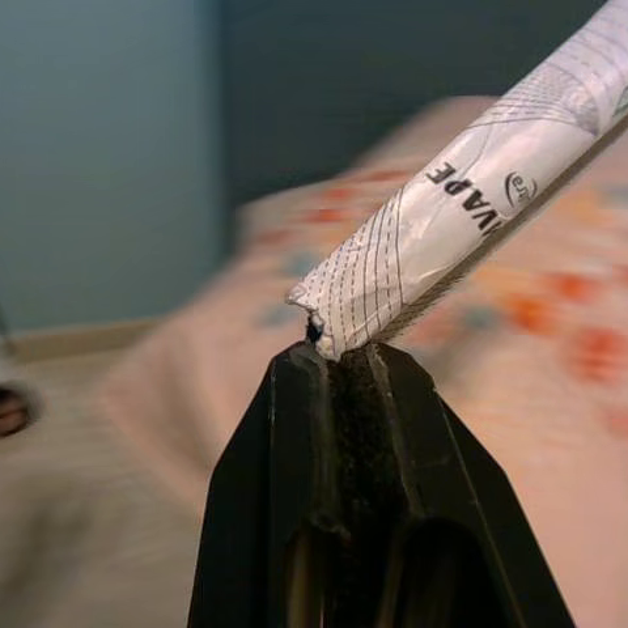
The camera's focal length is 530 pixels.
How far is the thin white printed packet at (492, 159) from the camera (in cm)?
9.9
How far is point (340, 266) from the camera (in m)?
0.099
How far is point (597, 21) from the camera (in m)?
0.102
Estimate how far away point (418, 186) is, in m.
0.100
